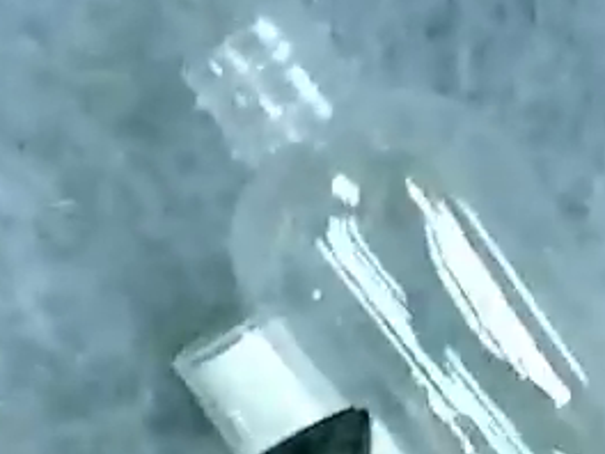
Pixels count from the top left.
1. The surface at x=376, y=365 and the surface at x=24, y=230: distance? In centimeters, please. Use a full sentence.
The surface at x=376, y=365 and the surface at x=24, y=230 sit about 5.6 cm from each other.
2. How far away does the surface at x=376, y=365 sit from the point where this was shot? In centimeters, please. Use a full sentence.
The surface at x=376, y=365 sits 16.3 cm from the camera.
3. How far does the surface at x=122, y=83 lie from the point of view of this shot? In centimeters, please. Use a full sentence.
From where the picture was taken, the surface at x=122, y=83 is about 15.5 cm away.
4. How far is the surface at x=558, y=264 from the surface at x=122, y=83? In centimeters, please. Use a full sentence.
The direct distance between the surface at x=558, y=264 and the surface at x=122, y=83 works out to 7.0 cm.
